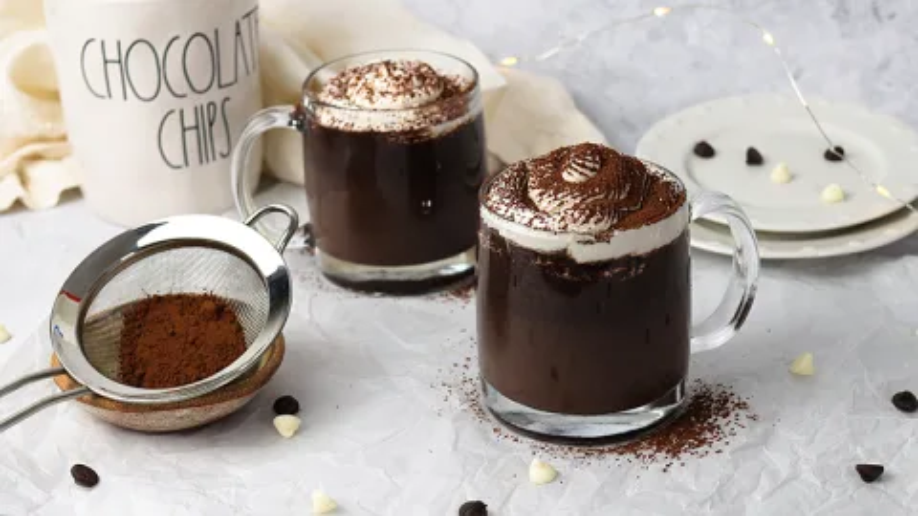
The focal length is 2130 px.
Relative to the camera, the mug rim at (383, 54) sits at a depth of 103.1cm.
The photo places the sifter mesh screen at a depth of 93.1cm.
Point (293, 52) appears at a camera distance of 112.2cm.
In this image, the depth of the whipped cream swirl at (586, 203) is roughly 81.9cm.
